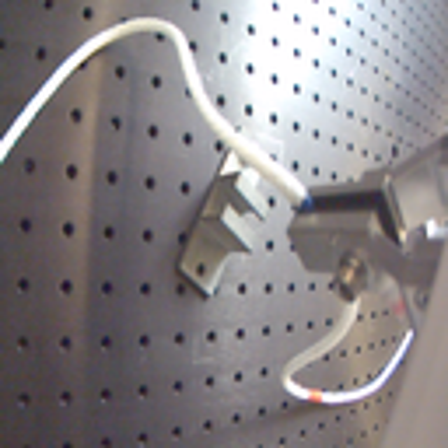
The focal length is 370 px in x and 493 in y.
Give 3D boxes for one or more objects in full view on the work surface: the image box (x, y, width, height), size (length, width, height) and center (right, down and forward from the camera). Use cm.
- silver metal bracket: [178, 154, 88, 144], [7.3, 3.5, 2.8], [0.4, -0.1, 24.0] cm

